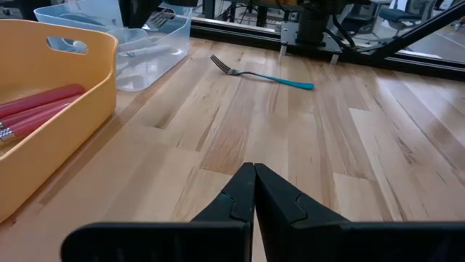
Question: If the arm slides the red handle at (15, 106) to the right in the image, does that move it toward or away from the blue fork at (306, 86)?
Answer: Toward

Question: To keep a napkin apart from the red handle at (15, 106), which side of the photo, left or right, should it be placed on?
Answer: Right

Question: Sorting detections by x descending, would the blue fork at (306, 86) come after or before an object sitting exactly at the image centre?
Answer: Before

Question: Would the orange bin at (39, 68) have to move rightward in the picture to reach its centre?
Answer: Yes

